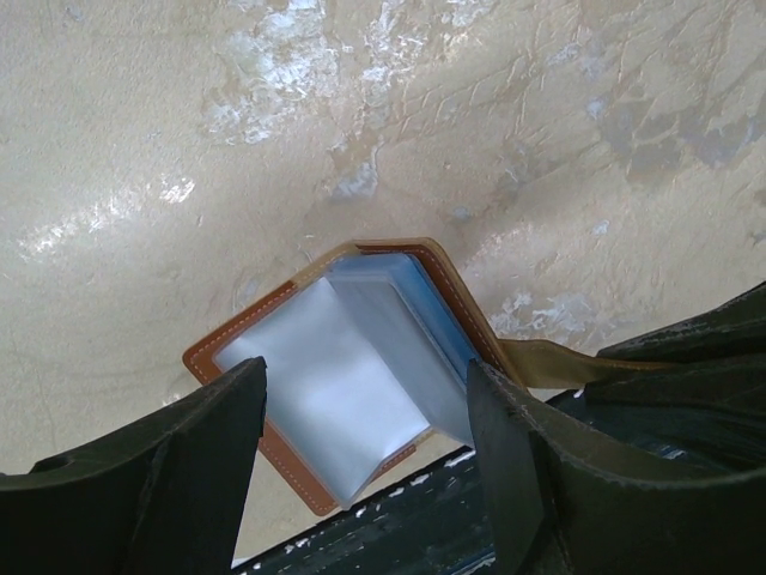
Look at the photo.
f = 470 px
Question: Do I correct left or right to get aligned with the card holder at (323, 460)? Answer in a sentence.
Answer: In the photo, the card holder at (323, 460) is found to the left of the gripper.

